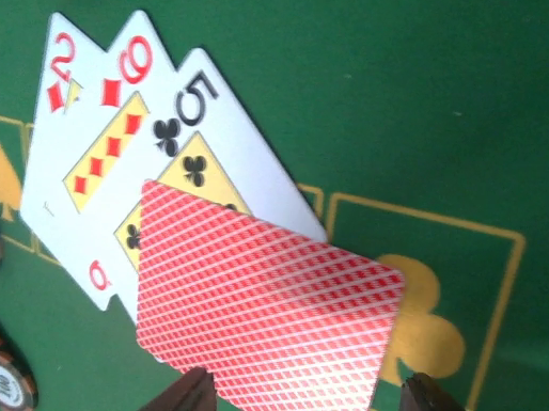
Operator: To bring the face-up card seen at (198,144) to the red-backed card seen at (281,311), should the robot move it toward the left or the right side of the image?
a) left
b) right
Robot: b
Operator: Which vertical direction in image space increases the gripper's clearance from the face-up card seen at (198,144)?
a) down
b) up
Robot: a
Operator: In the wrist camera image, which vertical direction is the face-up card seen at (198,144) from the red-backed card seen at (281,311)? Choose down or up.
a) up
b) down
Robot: a
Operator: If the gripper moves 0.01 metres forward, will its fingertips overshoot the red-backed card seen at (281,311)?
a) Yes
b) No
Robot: b
